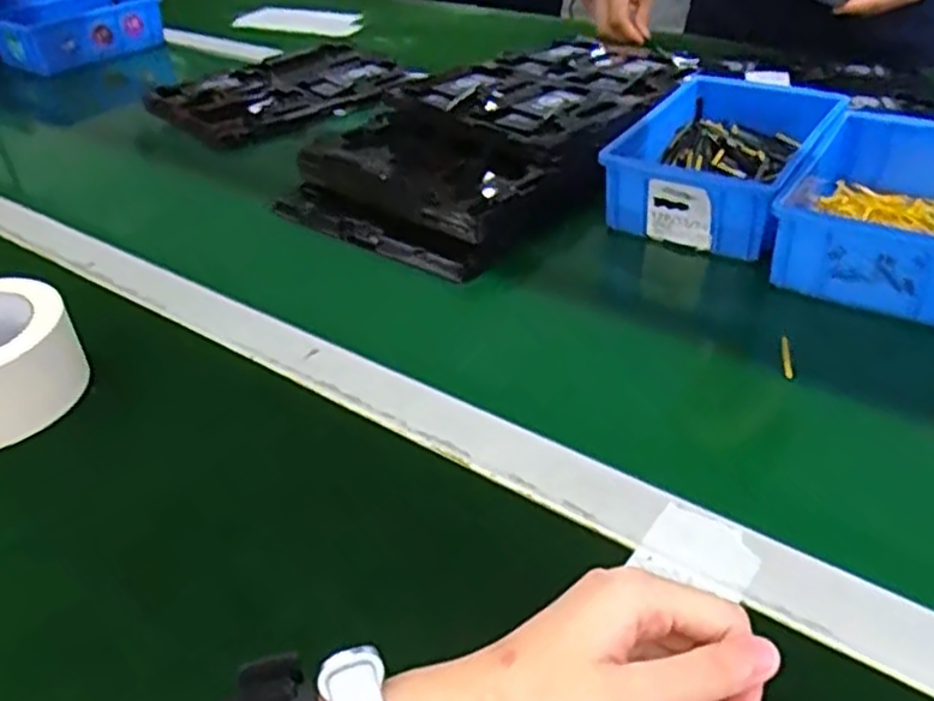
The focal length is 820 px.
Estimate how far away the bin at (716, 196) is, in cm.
67.3
